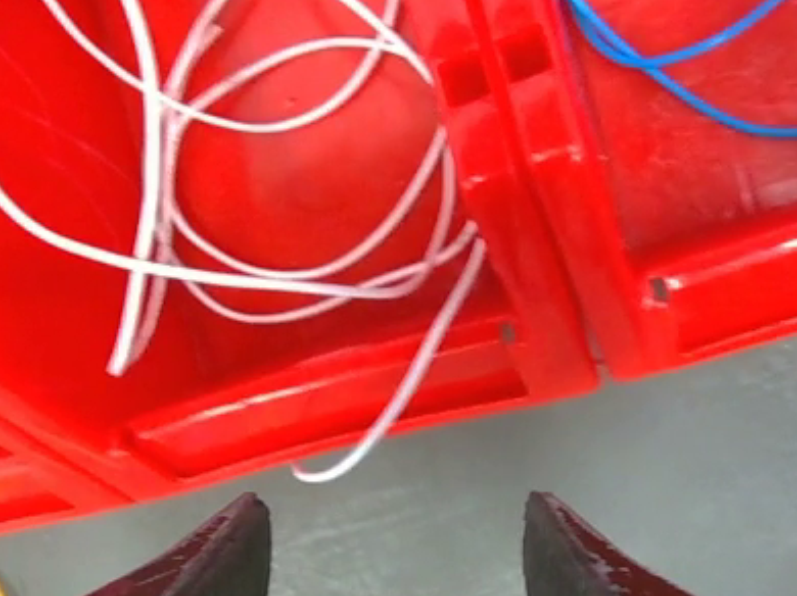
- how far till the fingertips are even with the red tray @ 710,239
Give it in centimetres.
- 4.8 cm
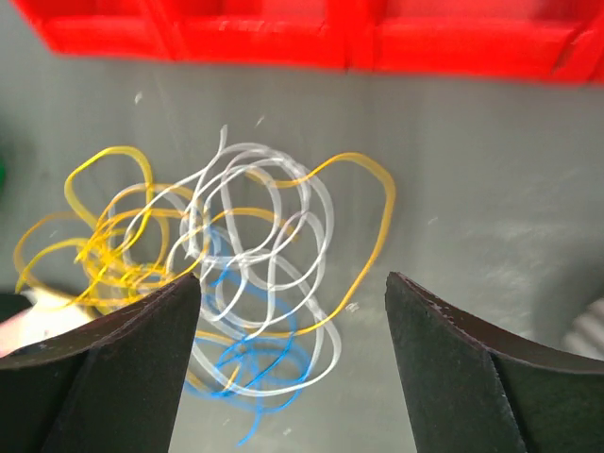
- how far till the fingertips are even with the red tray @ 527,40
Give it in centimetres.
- 10.0 cm
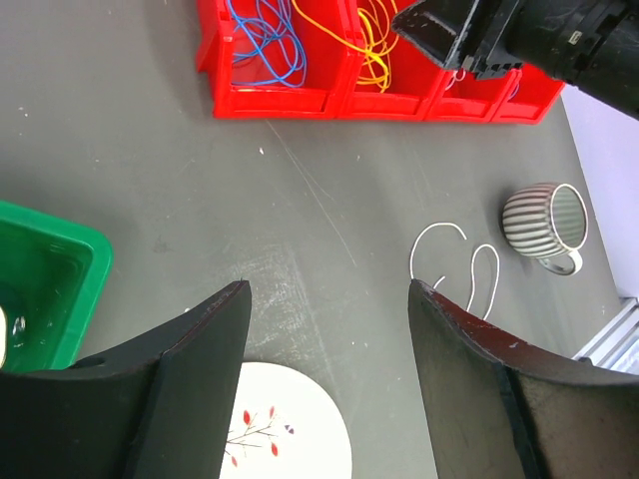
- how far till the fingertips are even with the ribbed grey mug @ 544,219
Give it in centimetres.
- 24.9 cm
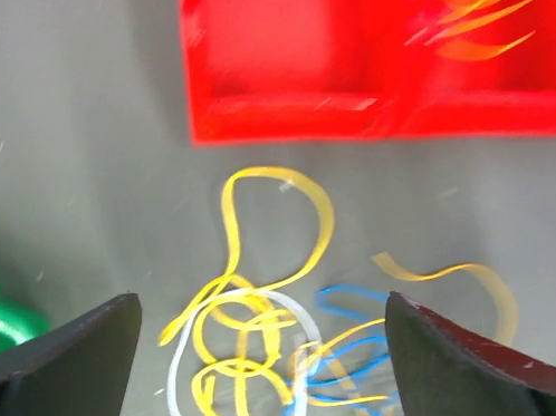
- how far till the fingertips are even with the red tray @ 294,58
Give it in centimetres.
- 19.6 cm
